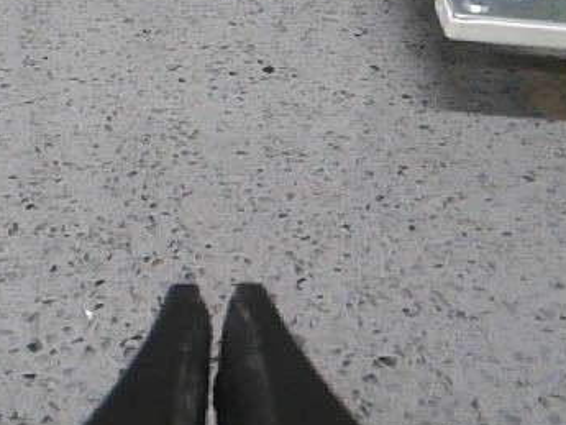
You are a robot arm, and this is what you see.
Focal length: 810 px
**Question:** Any idea how far point <545, 15> is from point <537, 368>?
A. 4.4 cm B. 10.6 cm C. 6.9 cm
**Answer:** B.

**Question:** depth from camera for point <59, 86>
A. 6.3 cm B. 15.5 cm C. 24.4 cm D. 9.9 cm
**Answer:** C.

**Question:** camera to point <491, 205> distance pls
A. 14.0 cm B. 22.5 cm
**Answer:** B.

